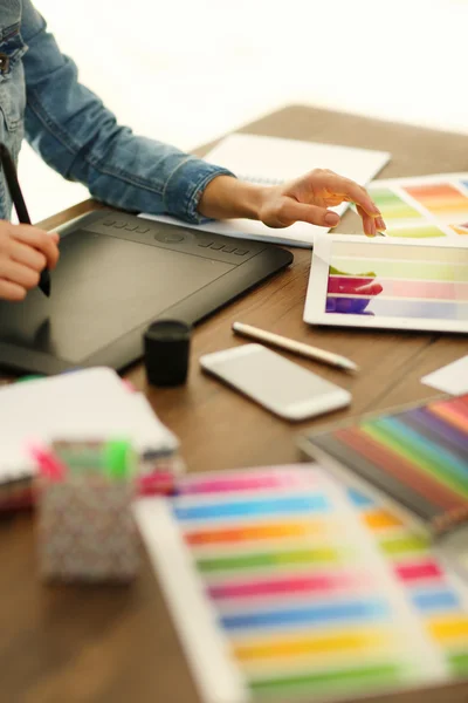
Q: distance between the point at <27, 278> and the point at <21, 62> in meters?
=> 0.42 metres
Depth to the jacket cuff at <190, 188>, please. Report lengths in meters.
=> 1.56 metres
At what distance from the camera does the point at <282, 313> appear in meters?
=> 1.36 metres
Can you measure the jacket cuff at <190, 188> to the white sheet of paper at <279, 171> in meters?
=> 0.20 metres
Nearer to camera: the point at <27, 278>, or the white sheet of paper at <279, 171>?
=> The point at <27, 278>
